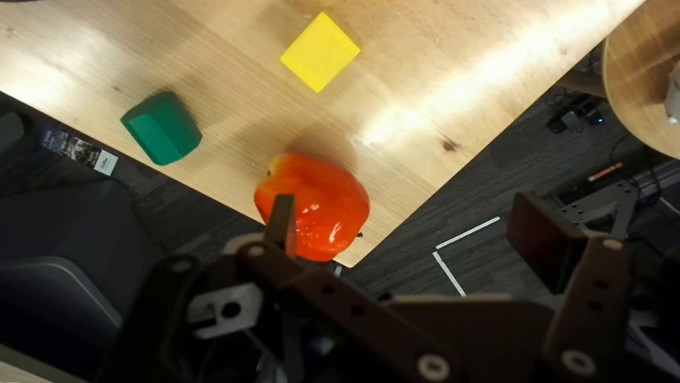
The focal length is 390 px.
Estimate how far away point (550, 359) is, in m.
0.068
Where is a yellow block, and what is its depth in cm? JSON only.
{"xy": [322, 51], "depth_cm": 25.3}
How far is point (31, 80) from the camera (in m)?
0.285
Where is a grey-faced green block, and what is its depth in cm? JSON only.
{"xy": [159, 123], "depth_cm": 26.6}
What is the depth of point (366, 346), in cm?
7.2
